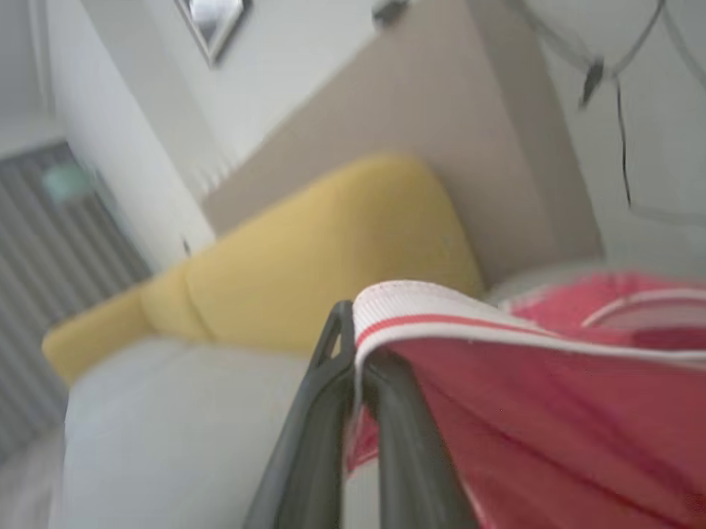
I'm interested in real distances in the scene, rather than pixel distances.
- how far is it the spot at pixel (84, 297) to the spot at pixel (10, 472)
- About 1.331 meters
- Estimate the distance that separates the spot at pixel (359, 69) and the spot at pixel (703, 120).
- About 0.691 meters
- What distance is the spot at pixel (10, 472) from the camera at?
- About 2.132 meters
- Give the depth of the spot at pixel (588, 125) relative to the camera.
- About 0.793 meters
